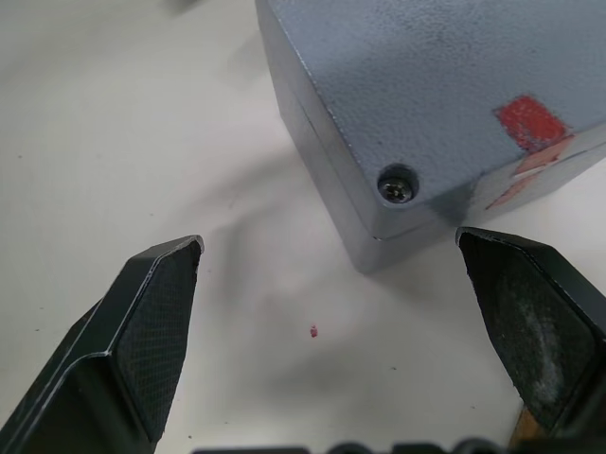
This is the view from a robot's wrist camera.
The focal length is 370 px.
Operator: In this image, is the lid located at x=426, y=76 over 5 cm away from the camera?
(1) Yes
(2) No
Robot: 1
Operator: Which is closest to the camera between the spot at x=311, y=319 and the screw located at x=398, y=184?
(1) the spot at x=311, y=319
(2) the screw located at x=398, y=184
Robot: 2
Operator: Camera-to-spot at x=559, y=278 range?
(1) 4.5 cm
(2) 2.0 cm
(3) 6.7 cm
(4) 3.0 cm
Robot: 3
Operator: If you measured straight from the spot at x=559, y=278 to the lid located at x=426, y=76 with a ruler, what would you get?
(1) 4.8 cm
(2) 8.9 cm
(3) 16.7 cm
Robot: 1
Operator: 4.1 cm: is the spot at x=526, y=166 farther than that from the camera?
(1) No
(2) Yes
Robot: 2
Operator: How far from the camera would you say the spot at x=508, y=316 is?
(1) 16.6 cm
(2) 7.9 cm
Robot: 2
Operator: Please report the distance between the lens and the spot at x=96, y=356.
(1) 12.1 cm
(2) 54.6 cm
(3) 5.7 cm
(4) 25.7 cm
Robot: 3
